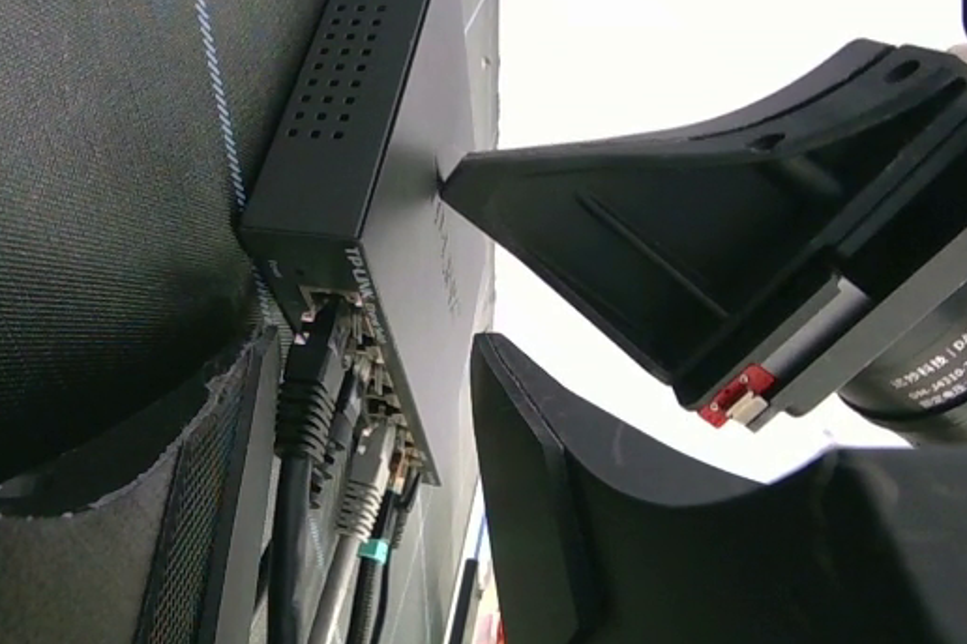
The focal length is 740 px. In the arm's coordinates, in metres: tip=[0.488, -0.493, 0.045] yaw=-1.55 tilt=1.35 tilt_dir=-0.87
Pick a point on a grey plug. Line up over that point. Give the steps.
Grey plug: pixel (362, 468)
Spot straight below the gripper: (326, 329)
Offset right in the image ≈ 0.042 m
Offset up in the image ≈ -0.055 m
Image right, in the arm's axes = (cos(yaw), sin(yaw)) = (cos(-1.55), sin(-1.55)) = (0.021, -1.000)
Image up, in the arm's axes = (-sin(yaw), cos(yaw)) = (1.000, 0.021)
Move = offset right × image right + offset up × image up = 0.042 × (0.021, -1.000) + (-0.055) × (1.000, 0.021) = (-0.054, -0.043) m
Goal = tip + move = (0.488, -0.493) + (-0.054, -0.043) = (0.434, -0.536) m
Distance to move = √((-0.054)² + (-0.043)²) = 0.069 m
Lined up before the move (within 0.02 m)? 0.069 ≥ 0.02, so no
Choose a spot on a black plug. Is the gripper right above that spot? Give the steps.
Black plug: pixel (310, 373)
Spot straight below the gripper: (326, 329)
Offset right in the image ≈ -0.006 m
Offset up in the image ≈ -0.008 m
Image right, in the arm's axes = (cos(yaw), sin(yaw)) = (cos(-1.55), sin(-1.55)) = (0.021, -1.000)
Image up, in the arm's axes = (-sin(yaw), cos(yaw)) = (1.000, 0.021)
Move = offset right × image right + offset up × image up = -0.006 × (0.021, -1.000) + (-0.008) × (1.000, 0.021) = (-0.008, 0.006) m
Goal = tip + move = (0.488, -0.493) + (-0.008, 0.006) = (0.480, -0.487) m
Distance to move = √((-0.008)² + 0.006²) = 0.010 m
Lined up (within 0.02 m)? 0.010 < 0.02, so yes
